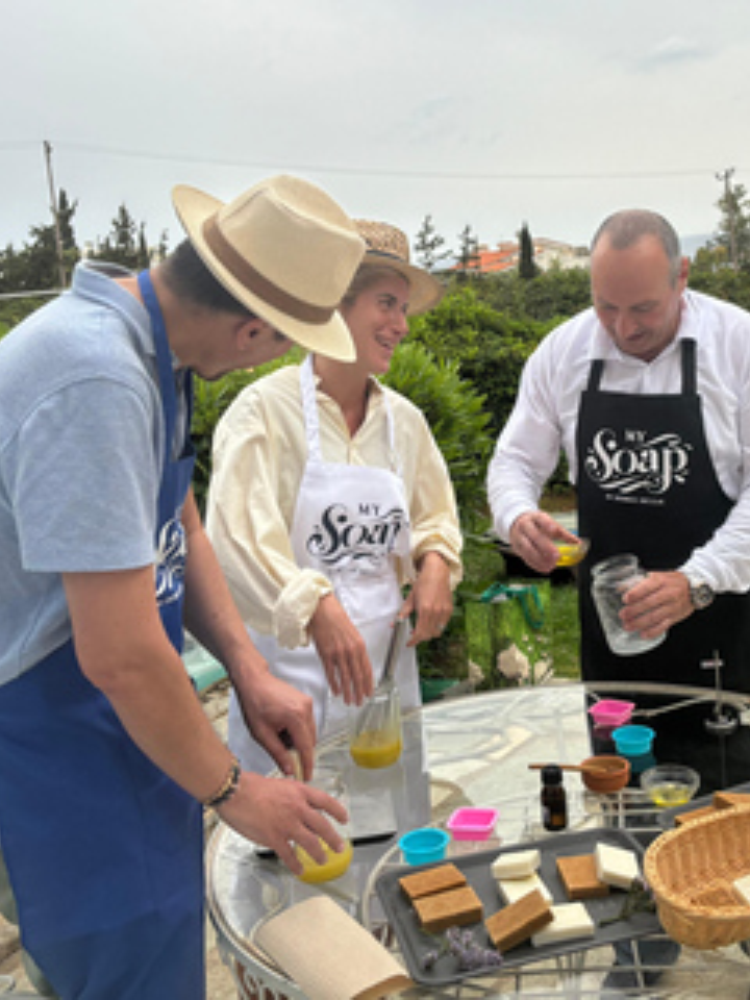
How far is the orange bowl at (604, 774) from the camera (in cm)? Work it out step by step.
Edges: (581, 774), (630, 774)
Real size ≈ 9.9 cm
Size in pixels = 630 − 581 = 49 px
Focal length ≈ 1040 px
Depth = focal length × real size / size in pixels = 1040 × 9.9 / 49 = 210.1 cm
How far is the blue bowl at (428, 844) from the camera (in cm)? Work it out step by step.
Edges: (398, 841), (450, 841)
Real size ≈ 9.4 cm
Size in pixels = 450 − 398 = 52 px
Depth = focal length × real size / size in pixels = 1040 × 9.4 / 52 = 188.0 cm
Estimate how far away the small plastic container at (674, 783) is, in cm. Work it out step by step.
Edges: (640, 786), (700, 786)
Real size ≈ 12.0 cm
Size in pixels = 700 − 640 = 60 px
Depth = focal length × real size / size in pixels = 1040 × 12.0 / 60 = 208.0 cm
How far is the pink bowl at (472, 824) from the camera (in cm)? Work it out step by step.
Edges: (445, 824), (497, 824)
Real size ≈ 10.2 cm
Size in pixels = 497 − 445 = 52 px
Depth = focal length × real size / size in pixels = 1040 × 10.2 / 52 = 204.0 cm
